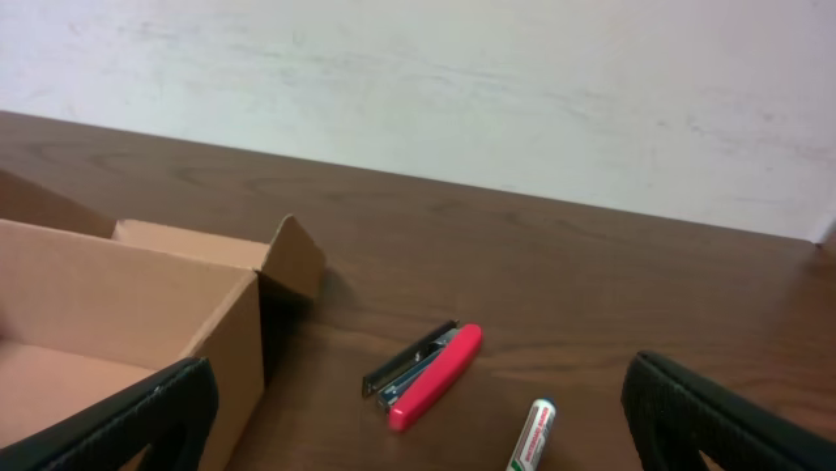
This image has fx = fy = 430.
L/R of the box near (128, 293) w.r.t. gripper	left
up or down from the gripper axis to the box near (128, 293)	down
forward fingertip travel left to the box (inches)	5.5
